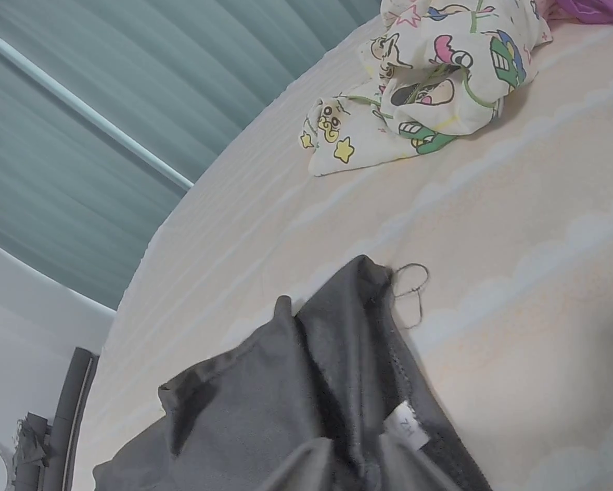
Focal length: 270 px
Question: So how far away from us is the point at (278,256) in this picture? Reply in plain English.
Answer: It's roughly 9.6 inches from the lens.

Question: Camera-wise, the point at (543,191) or the point at (572,301), which is closer? Reply in plain English.
Answer: The nearer one is the point at (572,301).

Question: Between the point at (467,75) and the point at (266,260), what's closest to the camera? Reply in plain English.
Answer: The nearer one is the point at (467,75).

Question: How far apart, point to point, are the point at (572,301) and the point at (278,256)? Reply in plain English.
Answer: Around 8.5 inches.

Question: Compute the norm of the vector from the point at (266,260) to the point at (562,284). Reply in plain English.
Answer: About 8.9 inches, straight-line.

